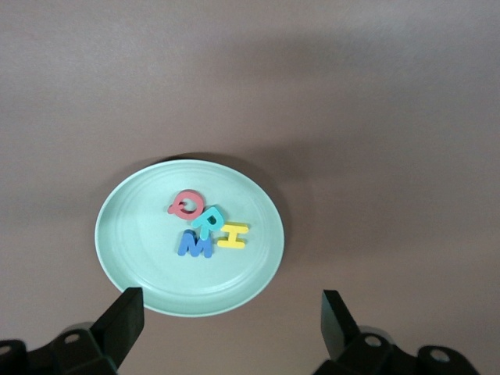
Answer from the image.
- Which direction and how far sideways to align the fingertips with the mint green plate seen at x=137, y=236? No need to be exact.
- 5 inches left
- What depth does the camera see the mint green plate at? No need to be exact.
- 13 inches
